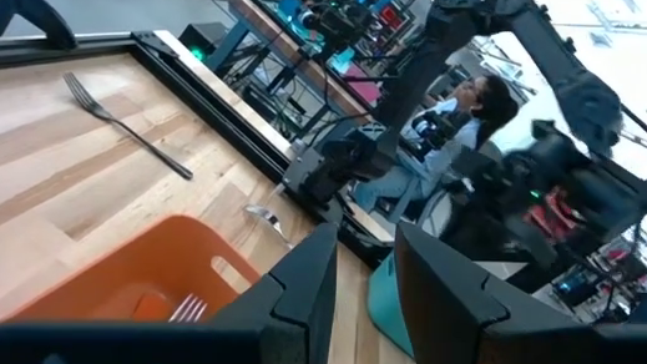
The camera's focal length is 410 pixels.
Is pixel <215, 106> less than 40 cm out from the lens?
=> No
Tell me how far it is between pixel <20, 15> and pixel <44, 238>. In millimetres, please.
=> 310 mm
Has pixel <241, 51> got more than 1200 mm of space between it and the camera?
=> Yes
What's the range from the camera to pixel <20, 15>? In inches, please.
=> 18.4 in
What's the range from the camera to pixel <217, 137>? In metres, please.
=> 0.626 m
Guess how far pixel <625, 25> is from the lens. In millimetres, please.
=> 3776 mm
